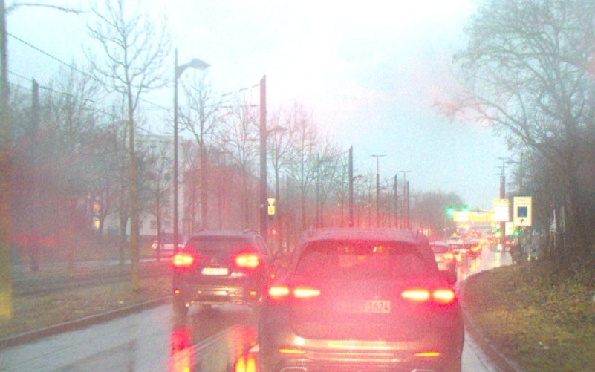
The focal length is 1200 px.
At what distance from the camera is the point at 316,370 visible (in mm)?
9921

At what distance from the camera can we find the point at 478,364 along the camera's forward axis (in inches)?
388

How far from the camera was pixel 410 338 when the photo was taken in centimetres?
988

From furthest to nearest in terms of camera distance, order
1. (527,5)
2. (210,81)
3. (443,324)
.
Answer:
1. (210,81)
2. (527,5)
3. (443,324)

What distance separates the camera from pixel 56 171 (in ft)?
201

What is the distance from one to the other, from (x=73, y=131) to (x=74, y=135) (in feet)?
0.61

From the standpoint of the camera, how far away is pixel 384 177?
10025 millimetres

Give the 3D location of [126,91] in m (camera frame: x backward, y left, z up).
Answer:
(-30.11, 4.20, 2.21)

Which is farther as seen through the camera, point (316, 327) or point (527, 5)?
point (527, 5)

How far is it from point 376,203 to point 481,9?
18000mm

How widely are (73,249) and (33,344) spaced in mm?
44378

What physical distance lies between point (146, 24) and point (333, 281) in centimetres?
2143

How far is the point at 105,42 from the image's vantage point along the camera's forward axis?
30.5 metres

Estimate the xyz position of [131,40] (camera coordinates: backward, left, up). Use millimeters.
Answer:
(-30577, 4146, 3460)

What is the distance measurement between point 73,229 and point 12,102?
136ft

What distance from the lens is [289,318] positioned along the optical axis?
10003 millimetres

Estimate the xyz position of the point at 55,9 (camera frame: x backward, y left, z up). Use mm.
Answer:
(-20324, 3986, 2784)

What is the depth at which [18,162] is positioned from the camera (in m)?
20.0

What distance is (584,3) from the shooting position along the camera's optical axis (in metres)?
22.1

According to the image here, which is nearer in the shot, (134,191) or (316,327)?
(316,327)

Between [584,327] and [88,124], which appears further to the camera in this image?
[88,124]

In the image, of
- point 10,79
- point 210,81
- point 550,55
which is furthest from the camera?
point 210,81

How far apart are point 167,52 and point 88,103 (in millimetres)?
32037
